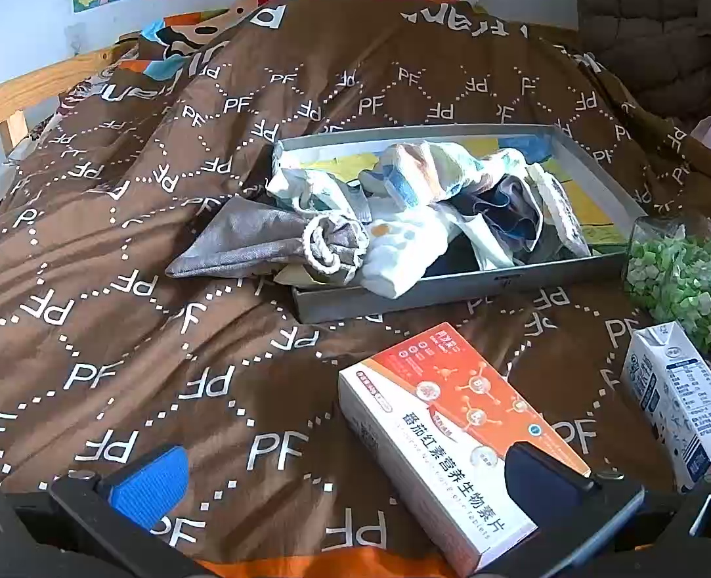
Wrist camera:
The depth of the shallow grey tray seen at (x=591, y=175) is 521mm.
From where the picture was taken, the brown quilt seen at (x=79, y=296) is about 311mm away.
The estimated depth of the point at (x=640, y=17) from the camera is 662mm.
